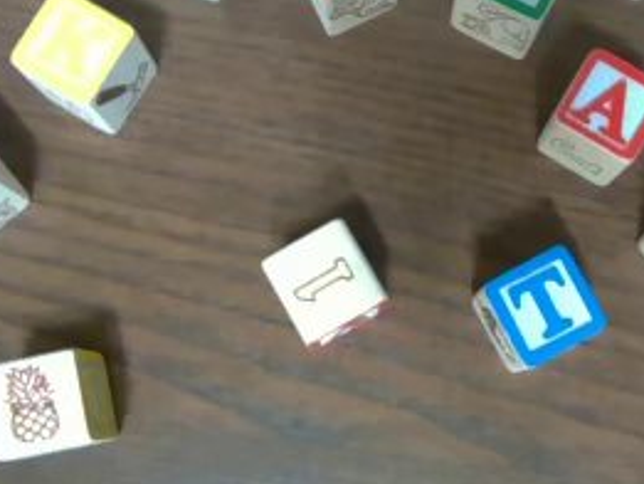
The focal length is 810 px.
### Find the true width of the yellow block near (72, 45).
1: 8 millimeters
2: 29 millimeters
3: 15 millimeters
2: 29 millimeters

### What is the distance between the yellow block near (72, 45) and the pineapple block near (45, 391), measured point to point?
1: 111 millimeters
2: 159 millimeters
1: 111 millimeters

